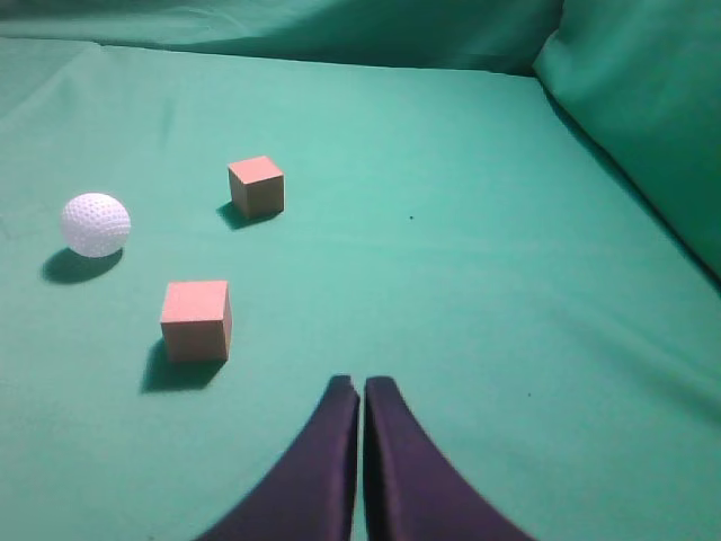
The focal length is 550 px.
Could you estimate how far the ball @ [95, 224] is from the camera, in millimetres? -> 323 millimetres
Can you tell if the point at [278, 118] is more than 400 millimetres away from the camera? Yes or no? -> Yes
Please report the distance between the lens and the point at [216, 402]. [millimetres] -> 259 millimetres
